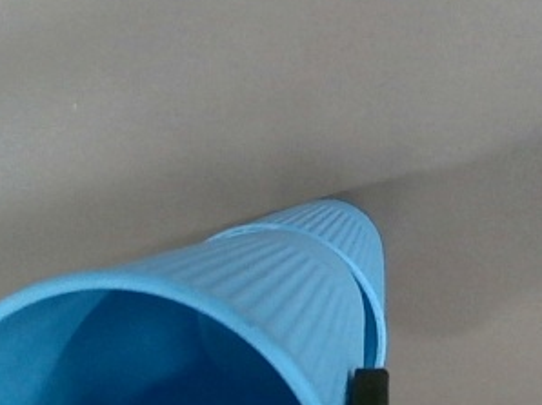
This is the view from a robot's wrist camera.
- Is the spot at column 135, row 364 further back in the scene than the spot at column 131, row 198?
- no
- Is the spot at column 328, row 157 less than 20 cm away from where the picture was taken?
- no
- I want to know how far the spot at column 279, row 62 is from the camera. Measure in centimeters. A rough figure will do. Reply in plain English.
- Somewhere near 34 cm.
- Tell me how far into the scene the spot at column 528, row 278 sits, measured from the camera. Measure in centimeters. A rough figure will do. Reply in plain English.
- Estimated at 33 cm.
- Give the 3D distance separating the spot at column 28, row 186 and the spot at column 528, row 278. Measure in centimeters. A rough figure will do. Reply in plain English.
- 26 cm or so.
